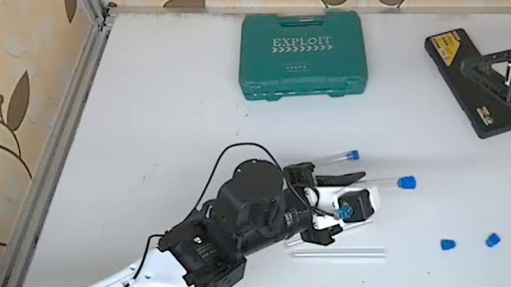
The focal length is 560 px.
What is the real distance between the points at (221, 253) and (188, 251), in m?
0.037
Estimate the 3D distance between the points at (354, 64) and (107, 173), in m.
0.491
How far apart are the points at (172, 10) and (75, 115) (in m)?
0.308
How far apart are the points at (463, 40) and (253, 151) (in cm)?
64.7
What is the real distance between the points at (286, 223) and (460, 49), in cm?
60.3
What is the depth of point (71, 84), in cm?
117.1
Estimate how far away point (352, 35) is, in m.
1.152
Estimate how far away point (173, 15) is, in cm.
122.6
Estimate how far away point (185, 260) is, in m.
0.584
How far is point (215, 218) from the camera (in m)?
0.621
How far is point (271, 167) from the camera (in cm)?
62.4
